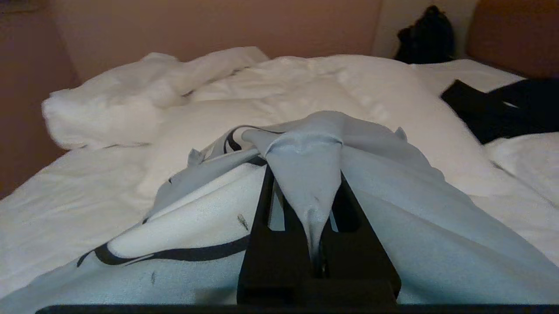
Seen from the camera, the surface at 306,71 lies at a depth of 124 cm.
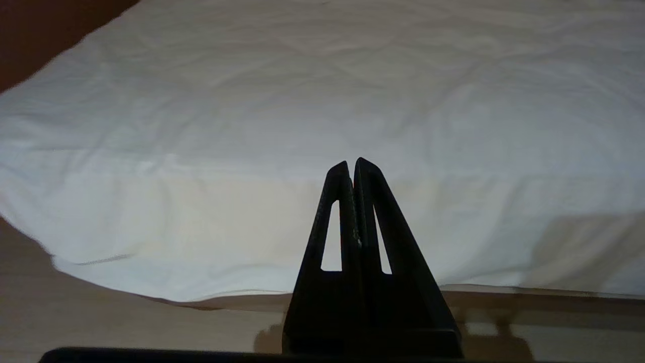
Seen from the camera, the surface at 552,205 lies at a depth of 40 cm.
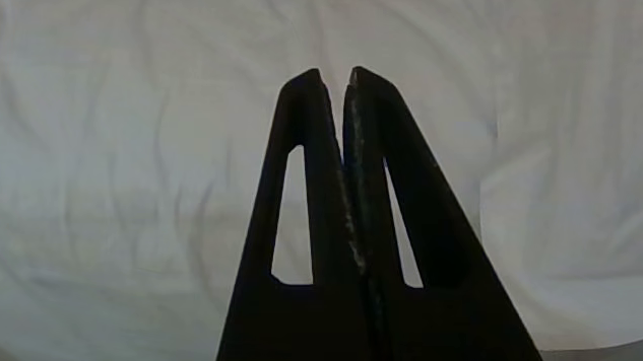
Seen from the camera, the surface at 43,230 lies at a depth of 35 cm.
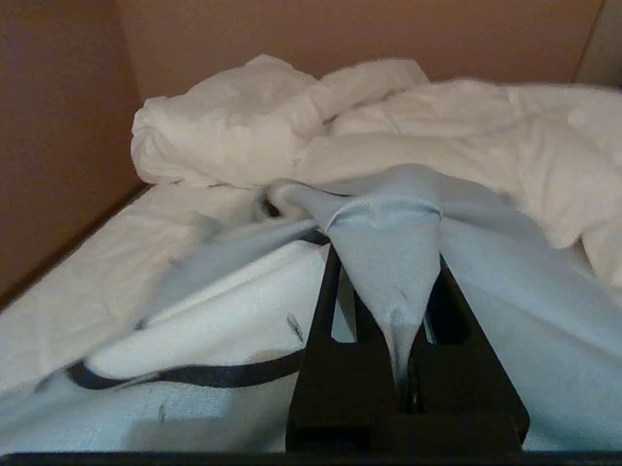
Seen from the camera, the surface at 475,33 lies at a depth of 191 cm.
